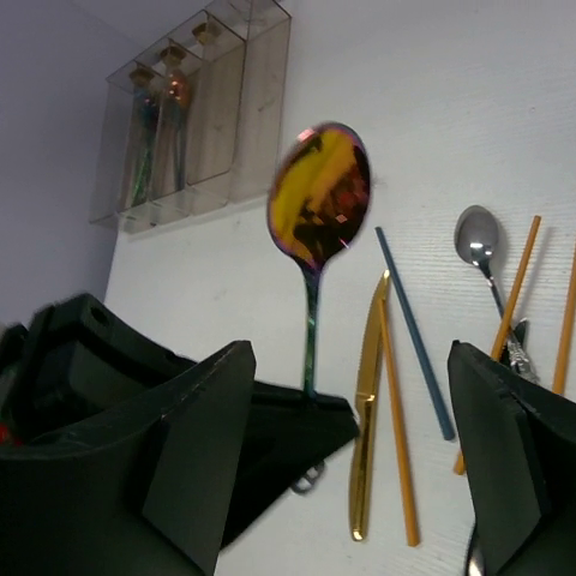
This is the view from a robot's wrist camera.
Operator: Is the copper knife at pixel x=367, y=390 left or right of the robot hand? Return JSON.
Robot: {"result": "right"}
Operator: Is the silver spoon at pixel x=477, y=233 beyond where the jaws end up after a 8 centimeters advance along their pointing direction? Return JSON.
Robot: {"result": true}
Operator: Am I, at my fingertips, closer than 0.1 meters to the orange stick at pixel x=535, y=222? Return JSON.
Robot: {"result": false}
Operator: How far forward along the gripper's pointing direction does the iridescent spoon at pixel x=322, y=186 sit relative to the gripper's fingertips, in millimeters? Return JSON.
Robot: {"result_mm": 38}
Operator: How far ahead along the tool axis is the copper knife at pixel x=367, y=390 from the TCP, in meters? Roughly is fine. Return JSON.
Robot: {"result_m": 0.11}
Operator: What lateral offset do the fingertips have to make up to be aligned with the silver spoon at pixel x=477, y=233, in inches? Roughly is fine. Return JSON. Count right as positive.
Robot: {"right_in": 4}
